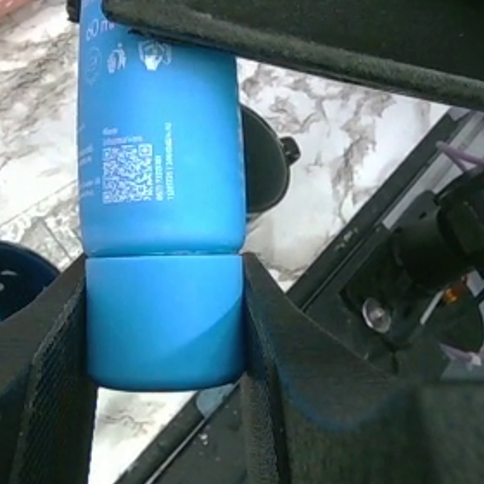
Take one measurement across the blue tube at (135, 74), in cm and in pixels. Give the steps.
Real size ≈ 2.8 cm
Opposite edges: (80, 76), (235, 72)
Size in the image = sqrt((235 - 80)^2 + (76 - 72)^2) = 155 px
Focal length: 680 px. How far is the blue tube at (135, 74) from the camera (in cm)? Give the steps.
Distance from the camera = focal length * real size / size in the image = 680 * 2.8 / 155 = 12.3 cm
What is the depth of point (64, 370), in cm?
9.8
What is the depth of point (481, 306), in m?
0.667
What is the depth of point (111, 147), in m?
0.116
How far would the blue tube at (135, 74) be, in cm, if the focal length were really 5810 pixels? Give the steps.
Distance from the camera = focal length * real size / size in the image = 5810 * 2.8 / 155 = 105.0 cm
